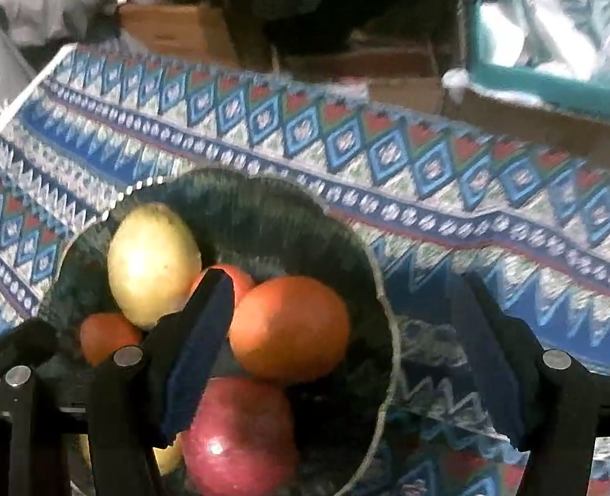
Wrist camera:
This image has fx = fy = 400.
Input: Judging by depth only, is the spot at pixel (507,51) nearer to the viewer than the spot at pixel (494,273)? (yes/no)
Output: no
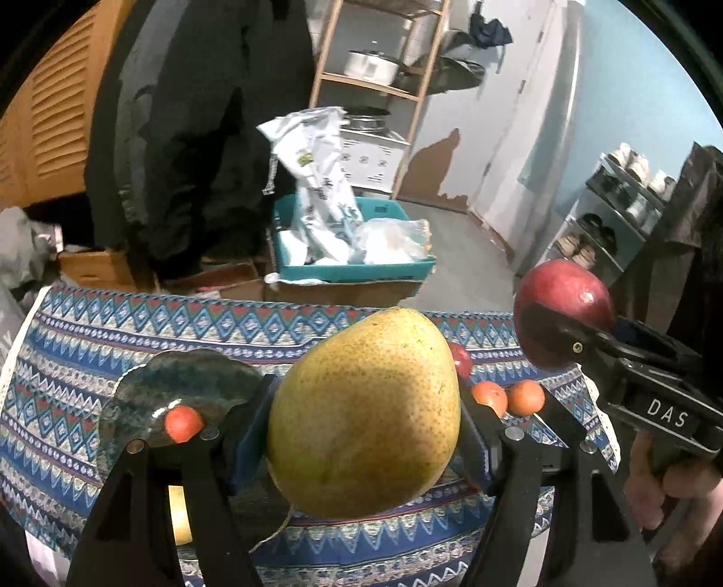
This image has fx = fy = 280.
Input: Judging by depth only, is the spot at pixel (377,206) nearer to the viewer than the spot at pixel (529,384)? (yes/no)
Output: no
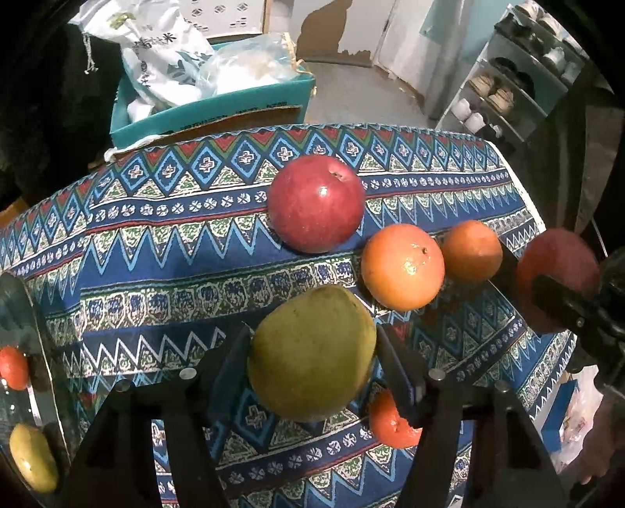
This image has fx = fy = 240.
Input: Judging by depth only, is the spot at pixel (174,243) nearer to the viewer than the spot at pixel (204,124)? (yes/no)
Output: yes
